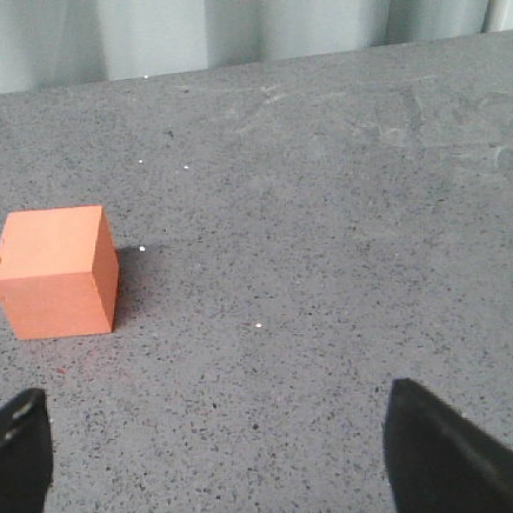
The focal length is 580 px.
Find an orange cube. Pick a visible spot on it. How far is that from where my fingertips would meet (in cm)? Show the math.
Where the fingertips would meet: pixel (231, 427), depth ≈ 11.7 cm
Orange cube: pixel (53, 275), depth ≈ 33.5 cm
Ahead = object depth - fingertip depth = 33.5 - 11.7 = 21.8 cm
Right of the fingertips ≈ -9.7 cm
Down from the fingertips ≈ -2.8 cm
Distance = sqrt(ahead^2 + right^2 + down^2) = sqrt(21.8^2 + (-9.7)^2 + (-2.8)^2) = 24.0 cm
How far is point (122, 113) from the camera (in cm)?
56.3
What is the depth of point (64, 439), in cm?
32.7
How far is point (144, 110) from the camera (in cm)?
56.4
